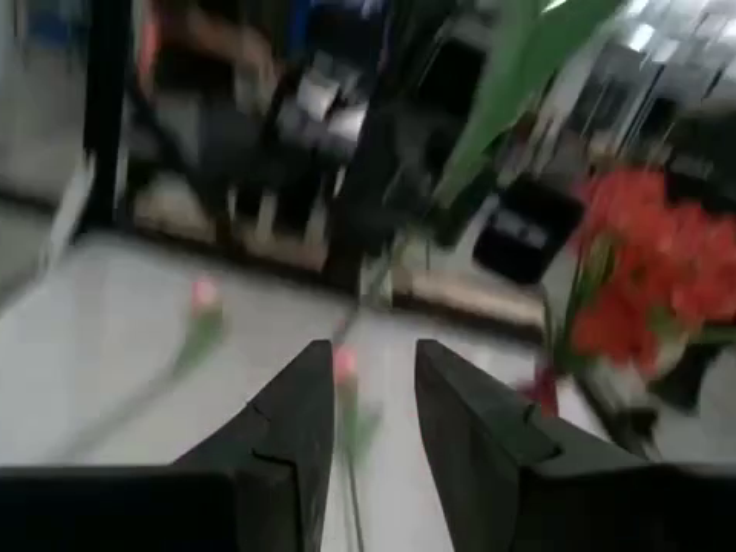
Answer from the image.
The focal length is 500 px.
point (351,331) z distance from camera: 67.2 cm
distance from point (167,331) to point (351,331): 24.2 cm
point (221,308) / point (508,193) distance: 41.9 cm
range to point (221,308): 60.9 cm
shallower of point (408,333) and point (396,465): point (396,465)
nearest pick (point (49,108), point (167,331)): point (167,331)
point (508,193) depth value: 29.9 cm
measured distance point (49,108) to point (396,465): 432.3 cm
